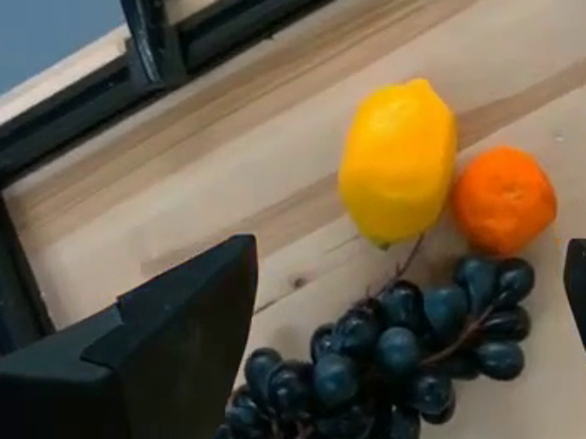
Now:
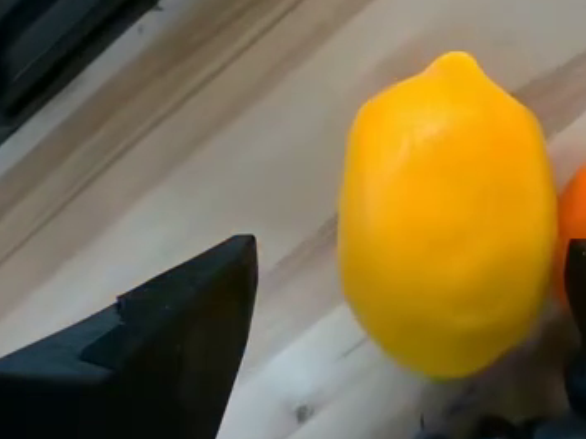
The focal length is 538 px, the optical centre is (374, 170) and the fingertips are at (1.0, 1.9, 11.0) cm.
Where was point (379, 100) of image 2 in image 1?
[372, 96]
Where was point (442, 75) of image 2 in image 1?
[410, 88]
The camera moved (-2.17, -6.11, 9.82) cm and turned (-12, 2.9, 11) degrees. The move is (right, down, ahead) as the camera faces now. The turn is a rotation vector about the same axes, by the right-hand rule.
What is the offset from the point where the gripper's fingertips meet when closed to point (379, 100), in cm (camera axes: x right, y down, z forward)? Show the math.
Match in image 1: (372, 96)
Lens distortion: small
With the camera's turn undone = (372, 96) rotated by (12, -2.9, -11) degrees = (318, -19)
Shift in y = -19 - 100 = -119 px
Pixels from centre = -19 - 170 = -189 px
Depth = (focal length * move down - pixels from centre * move ahead) / shift = (538 * (-6.11) - (-189) * 9.82) / (-119) = (-3287.18 - (-1855.98)) / (-119) = -1431.2 / (-119) = 12.0 cm
Right of the camera = (x - centre x) * depth / focal length = (379 - 374) * 12.0 / 538 = 0.1 cm
Down from the camera = (y - centre y) * depth / focal length = (100 - 170) * 12.0 / 538 = -1.6 cm
Offset = (right, down, depth) - fingertips = (0.1, -1.6, 12.0) - (1.0, 1.9, 11.0) = (-0.9, -3.5, 1.0) cm
Would closing now pinch that exact spot? no
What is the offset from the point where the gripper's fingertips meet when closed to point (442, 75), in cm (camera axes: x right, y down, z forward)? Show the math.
Match in image 1: (410, 88)
Lens distortion: small
With the camera's turn undone = (410, 88) rotated by (12, -2.9, -11) degrees = (356, -35)
Shift in y = -35 - 75 = -110 px
Pixels from centre = -35 - 170 = -205 px
Depth = (focal length * move down - pixels from centre * move ahead) / shift = (538 * (-6.11) - (-205) * 9.82) / (-110) = (-3287.18 - (-2013.1)) / (-110) = -1274.08 / (-110) = 11.6 cm
Right of the camera = (x - centre x) * depth / focal length = (442 - 374) * 11.6 / 538 = 1.5 cm
Down from the camera = (y - centre y) * depth / focal length = (75 - 170) * 11.6 / 538 = -2.0 cm
Offset = (right, down, depth) - fingertips = (1.5, -2.0, 11.6) - (1.0, 1.9, 11.0) = (0.5, -3.9, 0.6) cm
Would closing now pinch that exact spot? no
